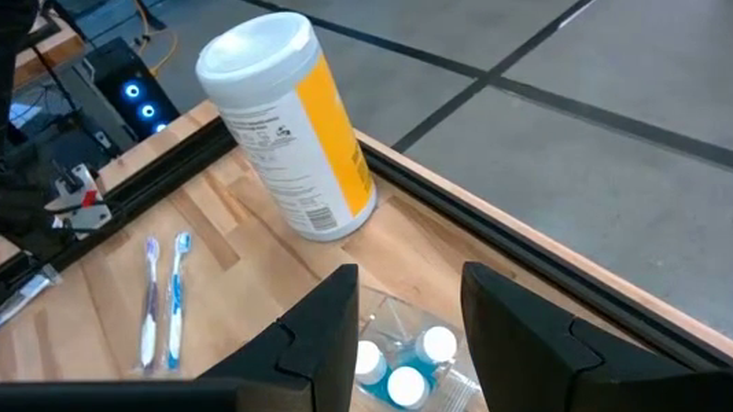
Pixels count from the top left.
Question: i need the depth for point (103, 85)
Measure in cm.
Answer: 199.2 cm

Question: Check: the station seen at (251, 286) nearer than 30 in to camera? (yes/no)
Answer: yes

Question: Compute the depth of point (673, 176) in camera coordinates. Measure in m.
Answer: 1.422 m

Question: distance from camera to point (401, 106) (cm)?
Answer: 207.8 cm

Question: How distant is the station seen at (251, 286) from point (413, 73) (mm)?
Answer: 1935 mm

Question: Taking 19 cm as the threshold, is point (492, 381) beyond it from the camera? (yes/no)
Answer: no

